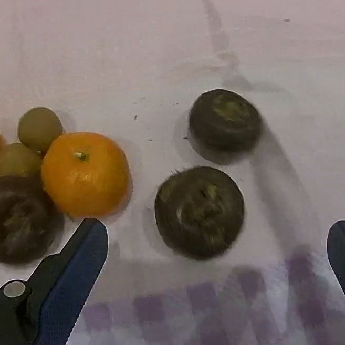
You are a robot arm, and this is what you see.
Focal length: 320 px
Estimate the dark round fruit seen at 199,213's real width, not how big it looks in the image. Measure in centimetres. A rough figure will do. 4 cm
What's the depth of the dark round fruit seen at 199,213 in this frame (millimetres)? 137 mm
